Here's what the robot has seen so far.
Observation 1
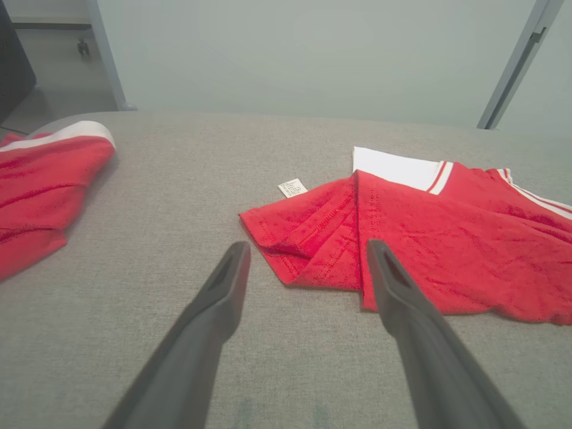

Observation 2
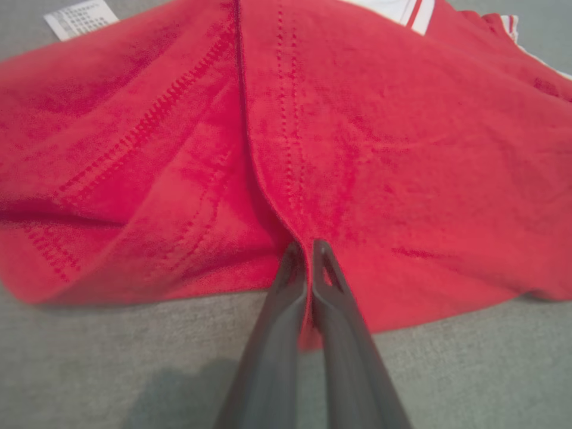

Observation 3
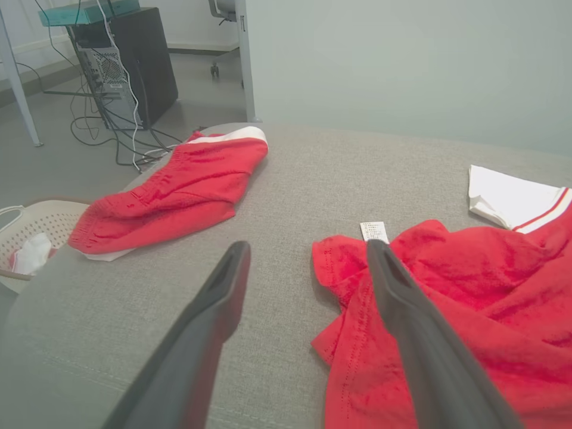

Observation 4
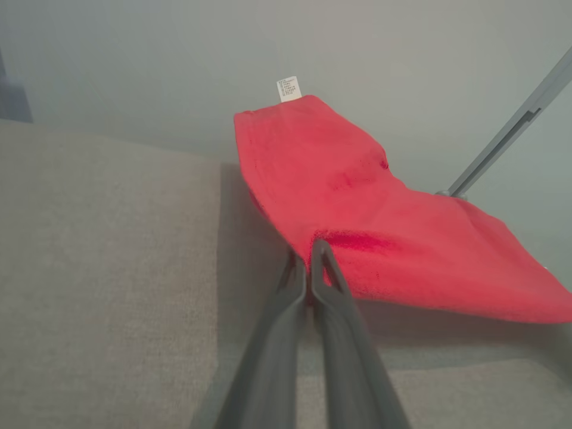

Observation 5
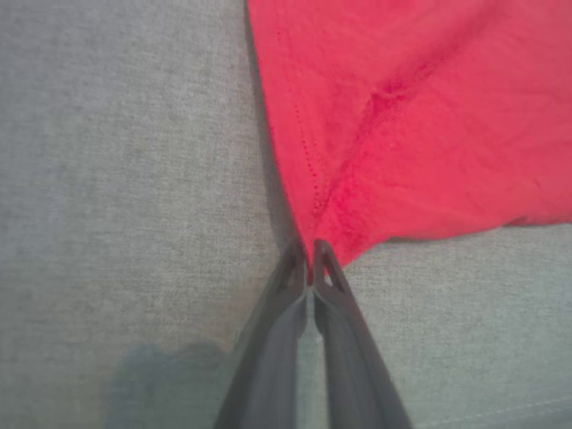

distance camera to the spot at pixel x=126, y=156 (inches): 4.2
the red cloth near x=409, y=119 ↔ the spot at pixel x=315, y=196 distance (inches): 2.5
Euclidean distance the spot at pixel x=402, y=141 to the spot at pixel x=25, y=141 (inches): 5.6
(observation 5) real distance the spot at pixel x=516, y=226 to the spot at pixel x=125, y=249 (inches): 6.8
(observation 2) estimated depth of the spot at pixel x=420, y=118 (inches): 4.6
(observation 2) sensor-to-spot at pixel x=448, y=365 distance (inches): 4.1
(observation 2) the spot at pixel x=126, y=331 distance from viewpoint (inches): 3.4
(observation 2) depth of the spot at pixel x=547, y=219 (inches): 4.8
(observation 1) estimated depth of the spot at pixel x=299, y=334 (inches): 8.4
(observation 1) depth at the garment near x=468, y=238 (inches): 9.5
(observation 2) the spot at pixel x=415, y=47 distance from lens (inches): 4.6
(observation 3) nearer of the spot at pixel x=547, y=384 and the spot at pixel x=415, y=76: spot at pixel x=547, y=384
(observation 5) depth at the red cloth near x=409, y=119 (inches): 5.3
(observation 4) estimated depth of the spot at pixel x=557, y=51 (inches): 21.0
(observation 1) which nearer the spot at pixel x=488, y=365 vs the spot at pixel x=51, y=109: spot at pixel x=488, y=365
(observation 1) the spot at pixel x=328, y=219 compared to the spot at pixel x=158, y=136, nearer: spot at pixel x=328, y=219
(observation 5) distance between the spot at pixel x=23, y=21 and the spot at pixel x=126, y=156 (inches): 2.6
